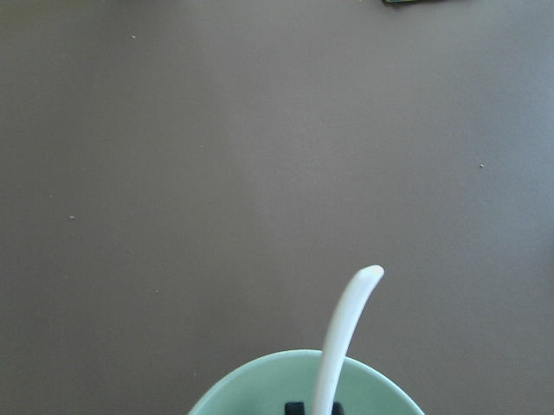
The direct distance between the surface at (365,19) and the surface at (287,175) works out to 22.2 centimeters.
In the depth comparison of the surface at (49,155) and the surface at (365,19), the closer one is the surface at (49,155).
The segment joining the surface at (533,207) and the surface at (24,112) has a length of 44.3 centimeters.
Looking at the surface at (373,403) and the surface at (24,112), the one further back is the surface at (24,112).
